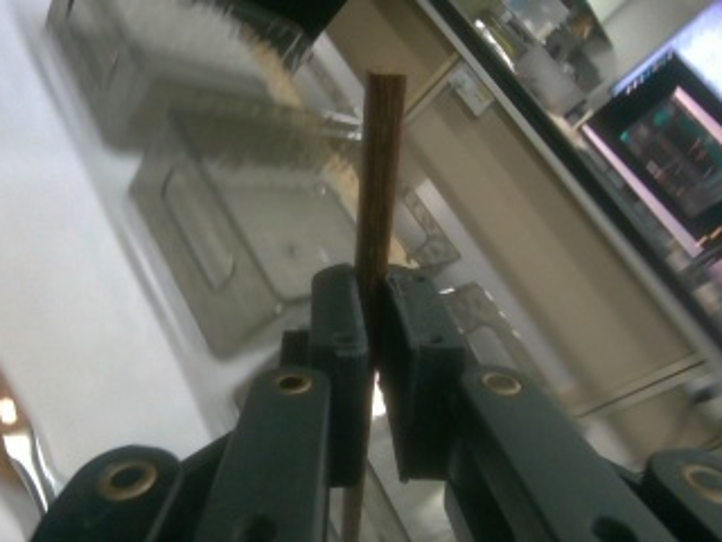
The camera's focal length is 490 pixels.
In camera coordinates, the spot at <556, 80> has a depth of 5.6 ft.
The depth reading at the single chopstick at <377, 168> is 0.3 ft.
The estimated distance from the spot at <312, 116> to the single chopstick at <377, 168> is 1.3 ft.
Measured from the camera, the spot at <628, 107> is 5.6 ft away.
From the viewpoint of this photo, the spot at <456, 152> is 5.8 ft away.
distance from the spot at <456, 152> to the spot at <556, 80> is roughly 1.3 ft
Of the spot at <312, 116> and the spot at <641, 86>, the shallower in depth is the spot at <312, 116>.
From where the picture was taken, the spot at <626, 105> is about 5.6 ft away.
